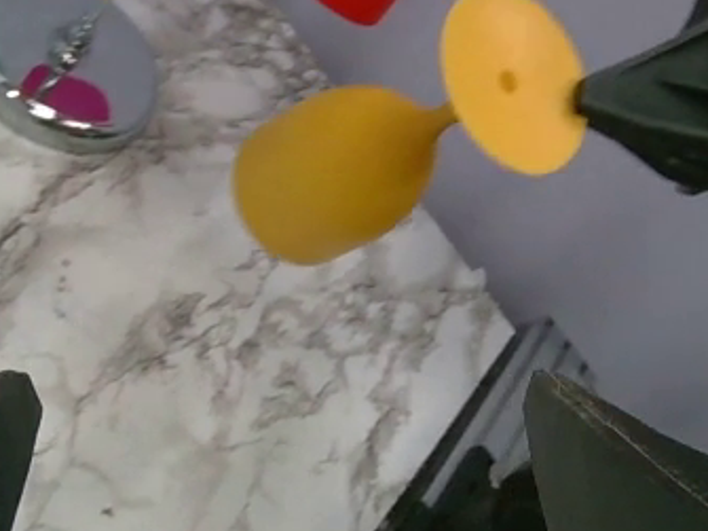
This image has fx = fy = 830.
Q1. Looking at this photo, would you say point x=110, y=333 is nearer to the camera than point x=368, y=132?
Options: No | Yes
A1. No

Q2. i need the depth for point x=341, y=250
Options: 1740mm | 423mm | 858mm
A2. 423mm

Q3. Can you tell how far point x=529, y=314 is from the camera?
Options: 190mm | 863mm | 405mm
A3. 863mm

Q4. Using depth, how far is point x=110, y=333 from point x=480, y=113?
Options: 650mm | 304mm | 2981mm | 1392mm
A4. 304mm

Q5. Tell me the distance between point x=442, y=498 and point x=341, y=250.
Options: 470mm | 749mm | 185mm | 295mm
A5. 295mm

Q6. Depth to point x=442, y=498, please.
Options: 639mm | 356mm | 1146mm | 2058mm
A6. 639mm

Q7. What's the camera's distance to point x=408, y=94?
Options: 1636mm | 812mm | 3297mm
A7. 812mm

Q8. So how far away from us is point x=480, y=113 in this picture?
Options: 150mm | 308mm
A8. 308mm

